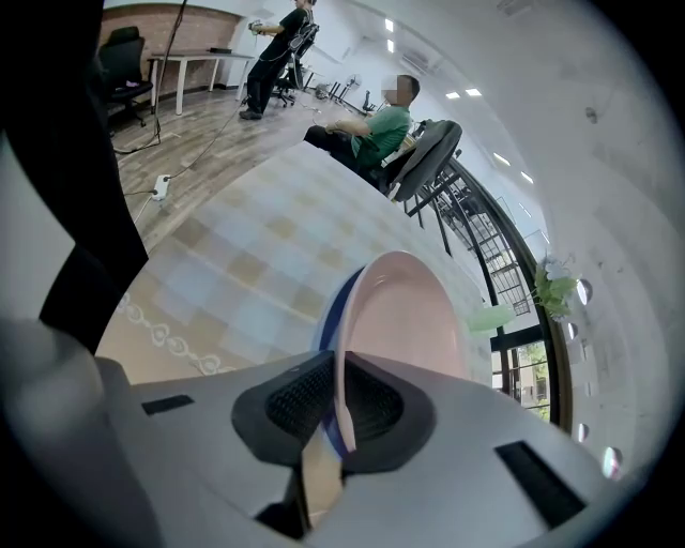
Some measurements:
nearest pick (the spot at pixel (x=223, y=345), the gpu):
no gpu in view
